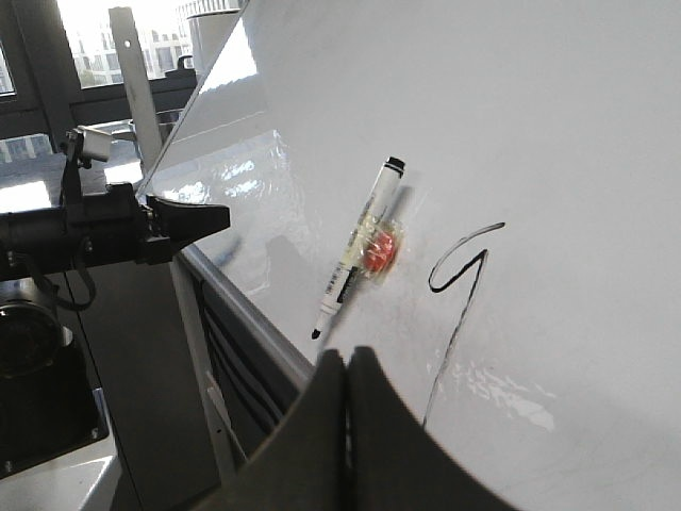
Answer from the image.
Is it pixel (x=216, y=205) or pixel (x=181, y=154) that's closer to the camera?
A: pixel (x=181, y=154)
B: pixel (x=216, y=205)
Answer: B
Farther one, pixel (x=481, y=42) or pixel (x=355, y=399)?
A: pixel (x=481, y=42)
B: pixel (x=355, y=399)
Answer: A
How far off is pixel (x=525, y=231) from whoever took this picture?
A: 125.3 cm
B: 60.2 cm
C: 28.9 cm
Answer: C
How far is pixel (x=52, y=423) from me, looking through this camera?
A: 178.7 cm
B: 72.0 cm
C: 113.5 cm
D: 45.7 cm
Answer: D
